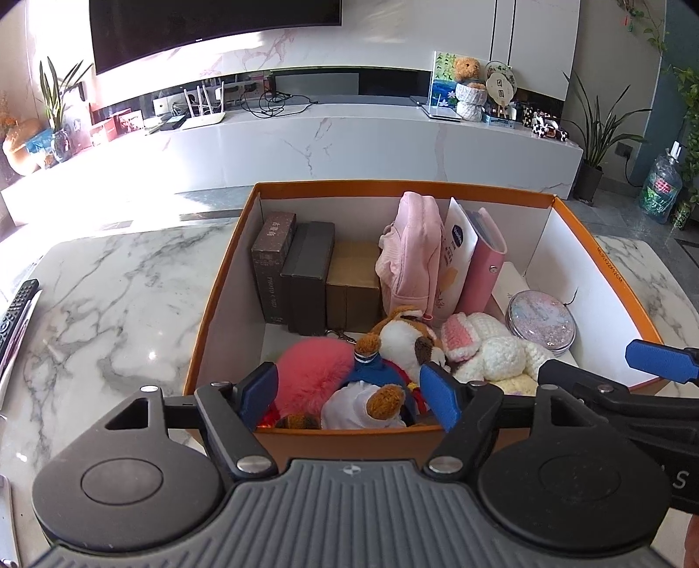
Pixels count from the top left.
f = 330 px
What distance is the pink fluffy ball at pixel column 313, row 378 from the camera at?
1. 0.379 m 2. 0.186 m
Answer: 2
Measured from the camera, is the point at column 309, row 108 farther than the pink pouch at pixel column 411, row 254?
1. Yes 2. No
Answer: 1
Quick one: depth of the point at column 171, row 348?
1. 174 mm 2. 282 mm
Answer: 2
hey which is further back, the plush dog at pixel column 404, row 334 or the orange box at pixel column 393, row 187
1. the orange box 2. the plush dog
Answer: 1
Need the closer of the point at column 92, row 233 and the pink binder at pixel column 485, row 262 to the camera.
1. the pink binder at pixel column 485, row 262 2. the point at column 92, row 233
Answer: 1
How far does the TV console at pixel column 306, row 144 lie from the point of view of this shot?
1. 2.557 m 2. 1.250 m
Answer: 2
